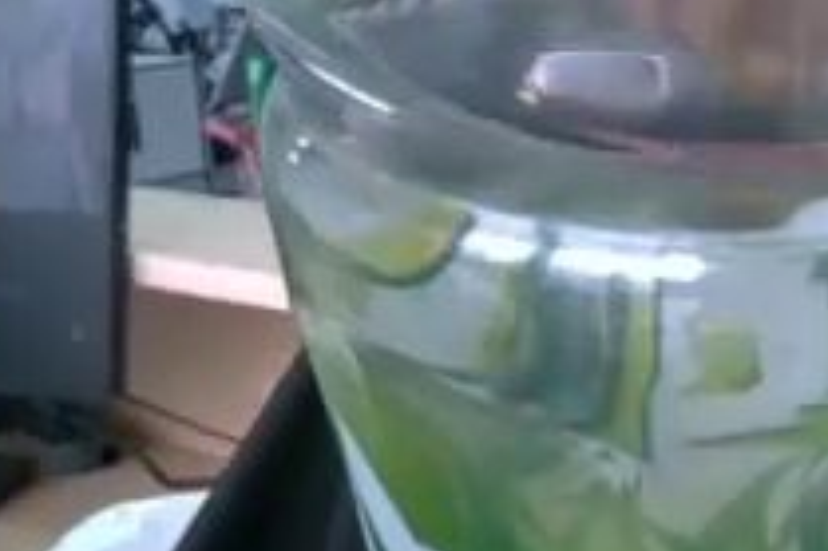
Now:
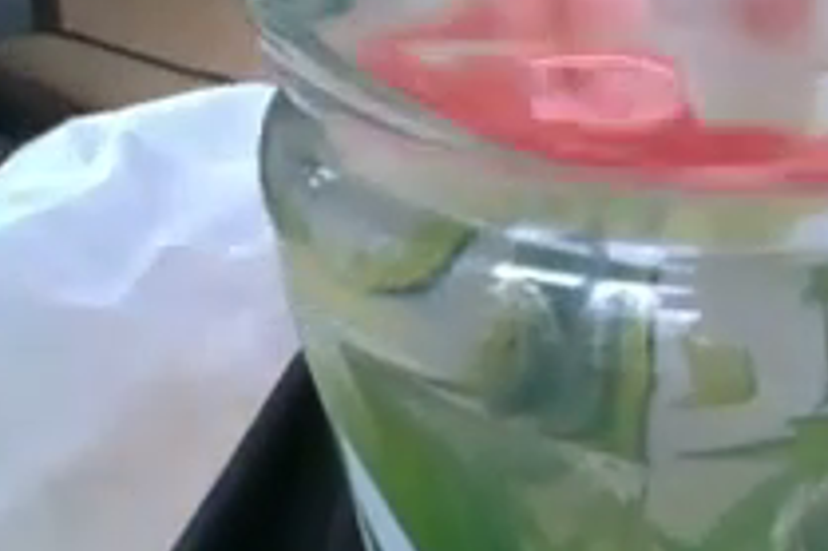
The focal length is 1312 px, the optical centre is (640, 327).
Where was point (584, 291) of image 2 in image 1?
moved
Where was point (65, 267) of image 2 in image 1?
out of view
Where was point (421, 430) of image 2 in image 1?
on the gripper
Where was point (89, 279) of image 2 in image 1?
out of view
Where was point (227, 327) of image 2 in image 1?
out of view
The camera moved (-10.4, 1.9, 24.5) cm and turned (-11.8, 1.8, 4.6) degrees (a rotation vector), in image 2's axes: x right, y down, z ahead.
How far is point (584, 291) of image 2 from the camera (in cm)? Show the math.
Match in image 1: it moved, so can't triangulate
Depth ≈ 7.2 cm
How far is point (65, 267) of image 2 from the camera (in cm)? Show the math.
Match in image 1: out of view, so can't triangulate
Depth ≈ 22.7 cm
